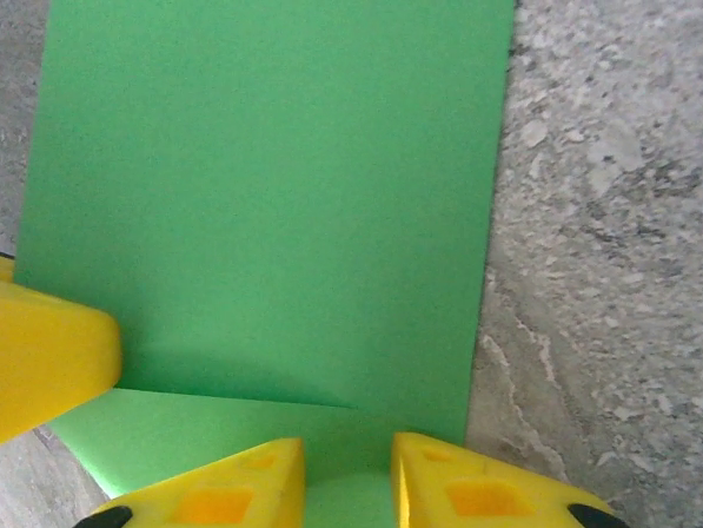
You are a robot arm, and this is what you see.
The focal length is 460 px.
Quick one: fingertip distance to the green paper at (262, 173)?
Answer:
Approximately 6.1 cm.
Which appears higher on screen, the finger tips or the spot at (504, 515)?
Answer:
The finger tips.
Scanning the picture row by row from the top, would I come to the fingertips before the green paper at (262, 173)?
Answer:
No.
